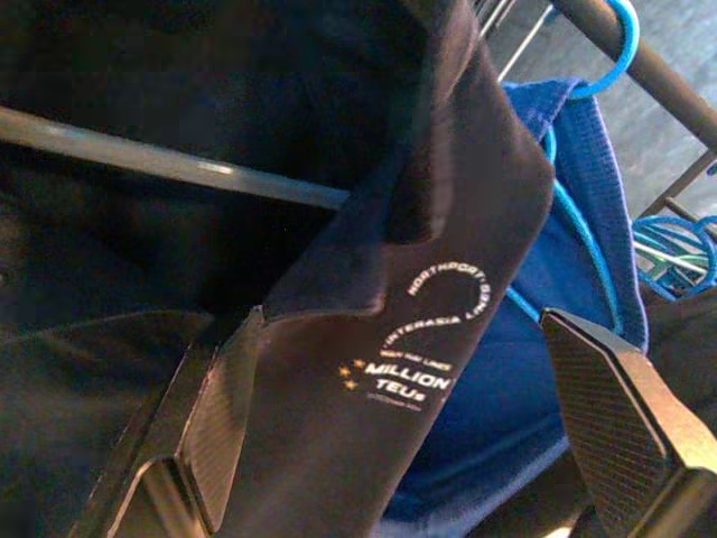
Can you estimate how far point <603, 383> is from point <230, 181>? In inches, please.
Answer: Around 4.5 inches, point to point.
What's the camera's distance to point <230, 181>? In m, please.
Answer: 0.143 meters from the camera.
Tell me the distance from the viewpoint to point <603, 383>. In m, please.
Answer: It's about 0.083 meters away.
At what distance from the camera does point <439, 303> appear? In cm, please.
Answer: It's roughly 18.2 centimeters from the lens.
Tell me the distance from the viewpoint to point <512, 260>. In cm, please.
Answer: It's 18.5 centimeters away.
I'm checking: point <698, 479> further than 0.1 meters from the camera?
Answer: no
